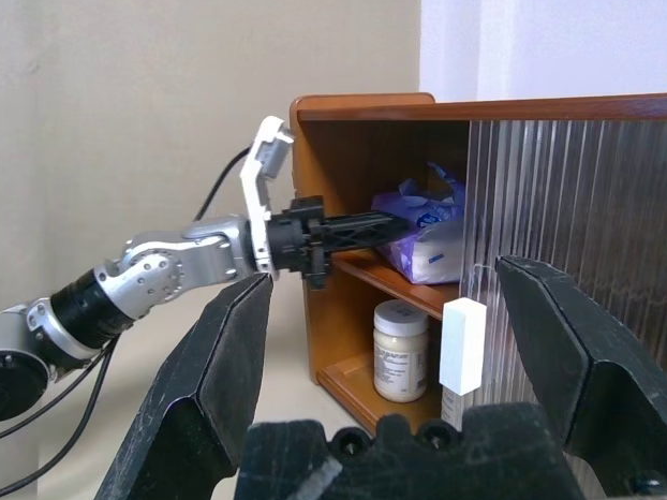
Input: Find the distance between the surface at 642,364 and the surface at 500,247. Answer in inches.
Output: approximately 7.5 in
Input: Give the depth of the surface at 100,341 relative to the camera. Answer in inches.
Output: approximately 12.1 in
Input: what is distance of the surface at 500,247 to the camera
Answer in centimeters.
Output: approximately 24.8 cm
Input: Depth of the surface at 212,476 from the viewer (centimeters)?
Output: approximately 7.5 cm
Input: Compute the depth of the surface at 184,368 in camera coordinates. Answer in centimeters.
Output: approximately 7.2 cm
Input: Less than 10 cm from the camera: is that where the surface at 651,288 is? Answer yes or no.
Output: no
